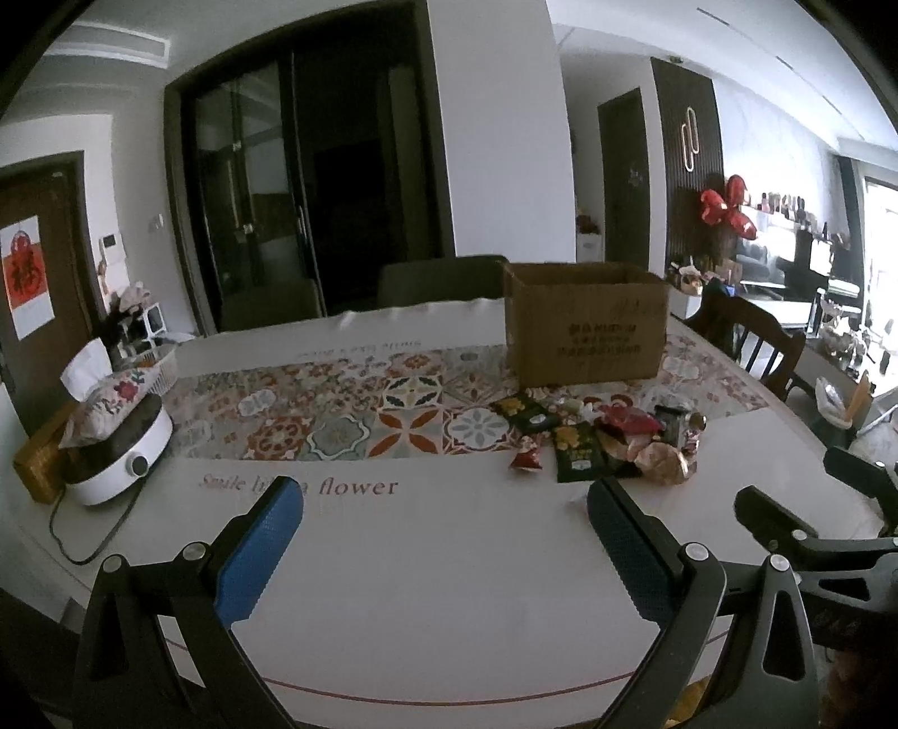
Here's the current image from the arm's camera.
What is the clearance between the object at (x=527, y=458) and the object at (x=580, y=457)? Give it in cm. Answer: 2.0
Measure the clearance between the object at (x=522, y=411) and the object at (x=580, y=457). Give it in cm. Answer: 1.3
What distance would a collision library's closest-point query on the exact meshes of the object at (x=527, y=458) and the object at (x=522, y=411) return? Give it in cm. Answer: 0.8
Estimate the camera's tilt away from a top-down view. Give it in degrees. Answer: 63
